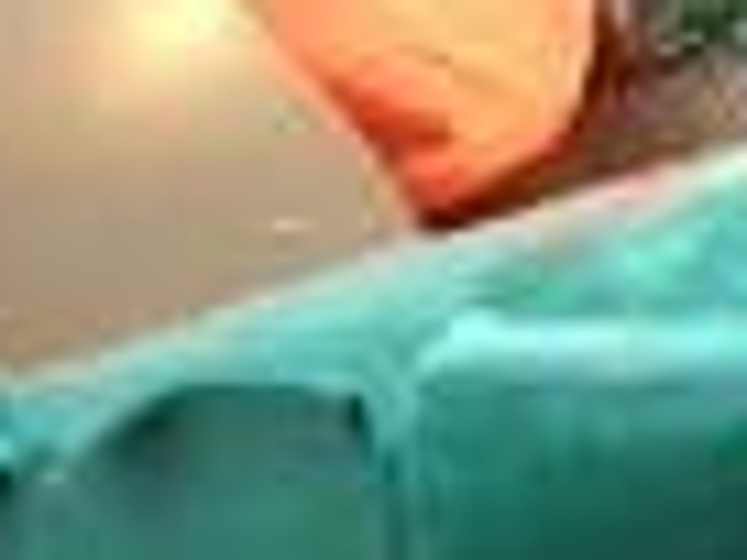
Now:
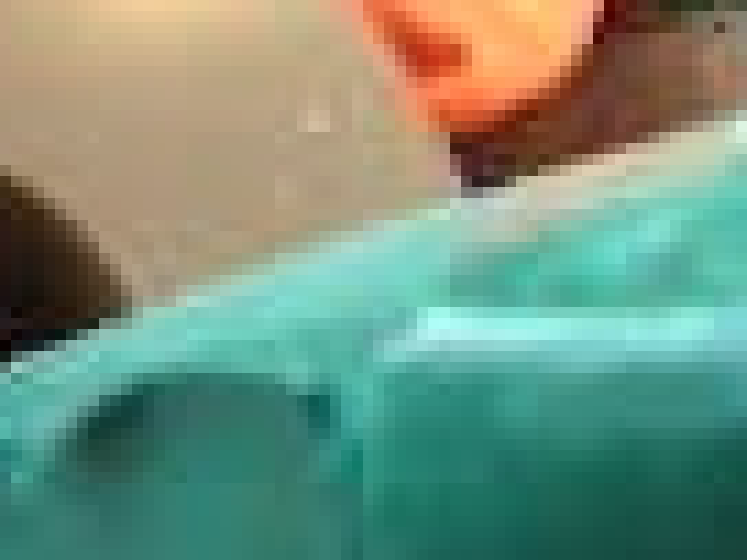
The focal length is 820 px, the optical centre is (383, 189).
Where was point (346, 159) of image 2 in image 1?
[322, 254]
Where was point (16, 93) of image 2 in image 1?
[2, 219]
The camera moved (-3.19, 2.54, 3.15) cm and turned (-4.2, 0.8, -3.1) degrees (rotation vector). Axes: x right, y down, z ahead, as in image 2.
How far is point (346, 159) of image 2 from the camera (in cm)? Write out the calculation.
In image 1: (322, 254)
Lens distortion: small
With the camera's turn undone = (322, 254) rotated by (4.2, -0.8, 3.1) degrees = (309, 190)
Parallax in x = 309 - 346 = -37 px
Pixels from centre = 309 - 383 = -74 px
Depth = (focal length × move right - pixels from centre × move ahead) / parallax = (820 × (-3.19) - (-74) × 3.15) / (-37) = (-2615.8 - (-233.1)) / (-37) = -2382.7 / (-37) = 64.4 cm
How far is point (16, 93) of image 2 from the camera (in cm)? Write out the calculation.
In image 1: (2, 219)
Lens distortion: too large to triangulate
Estimated depth ≈ 43.6 cm
